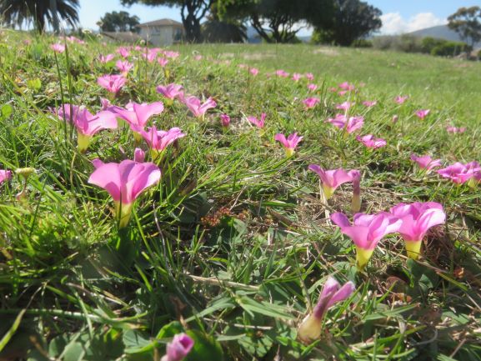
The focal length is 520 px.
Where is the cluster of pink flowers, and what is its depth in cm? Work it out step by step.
Pixel: (391, 224)
Opposite edges: (343, 233), (445, 217)
Apparent size = √((445 − 343)² + (233 − 217)²) = 103 px
Physical size ≈ 5.5 cm
Distance from the camera = focal length × physical size / apparent size = 520 × 5.5 / 103 = 27.8 cm
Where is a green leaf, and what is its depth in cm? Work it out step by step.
Pixel: (263, 308)
Opposite edges: (237, 301), (293, 317)
Apparent size = √((293 − 237)² + (317 − 301)²) = 58 px
Physical size ≈ 2.9 cm
Distance from the camera = focal length × physical size / apparent size = 520 × 2.9 / 58 = 26.0 cm
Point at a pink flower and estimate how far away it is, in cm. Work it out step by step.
Pixel: (124, 183)
Opposite edges: (90, 183), (159, 176)
Apparent size = √((159 − 90)² + (183 − 176)²) = 69 px
Physical size ≈ 3.6 cm
Distance from the camera = focal length × physical size / apparent size = 520 × 3.6 / 69 = 27.1 cm
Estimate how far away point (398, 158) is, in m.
0.391
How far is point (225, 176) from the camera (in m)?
0.324
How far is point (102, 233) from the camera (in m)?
0.279
